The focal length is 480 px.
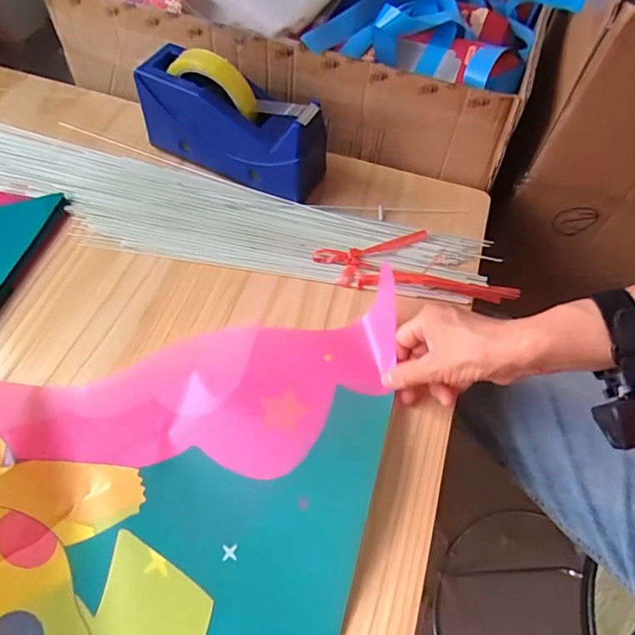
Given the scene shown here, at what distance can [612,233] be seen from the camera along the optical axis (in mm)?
597

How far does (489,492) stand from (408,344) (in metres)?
0.59

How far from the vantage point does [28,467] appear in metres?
0.37

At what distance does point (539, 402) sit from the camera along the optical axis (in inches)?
17.80

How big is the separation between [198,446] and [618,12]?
0.52 meters

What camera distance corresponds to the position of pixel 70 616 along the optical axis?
33.3 cm

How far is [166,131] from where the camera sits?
0.54 m

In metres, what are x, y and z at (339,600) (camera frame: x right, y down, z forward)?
(0.016, 0.207, 0.351)

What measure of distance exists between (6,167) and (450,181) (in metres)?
0.52

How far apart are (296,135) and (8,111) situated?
15.58 inches

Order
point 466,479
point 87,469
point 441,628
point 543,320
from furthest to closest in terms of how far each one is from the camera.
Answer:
1. point 466,479
2. point 441,628
3. point 87,469
4. point 543,320

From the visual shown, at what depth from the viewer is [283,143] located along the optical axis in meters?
0.48

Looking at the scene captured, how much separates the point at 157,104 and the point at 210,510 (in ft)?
1.36

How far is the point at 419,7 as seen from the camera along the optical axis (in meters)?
0.57

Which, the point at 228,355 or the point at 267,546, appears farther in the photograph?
the point at 228,355

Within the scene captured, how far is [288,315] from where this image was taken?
0.48 metres

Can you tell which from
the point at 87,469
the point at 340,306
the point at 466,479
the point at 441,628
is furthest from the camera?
the point at 466,479

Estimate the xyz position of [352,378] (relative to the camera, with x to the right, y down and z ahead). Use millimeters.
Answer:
(30, 54, 422)

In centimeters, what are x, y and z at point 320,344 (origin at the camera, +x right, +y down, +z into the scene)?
(0.3, 2.5, 43.8)

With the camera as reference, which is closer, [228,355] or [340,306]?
[228,355]

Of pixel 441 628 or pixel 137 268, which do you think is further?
pixel 441 628

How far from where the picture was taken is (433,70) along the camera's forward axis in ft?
1.93

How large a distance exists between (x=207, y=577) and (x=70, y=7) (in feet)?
2.19
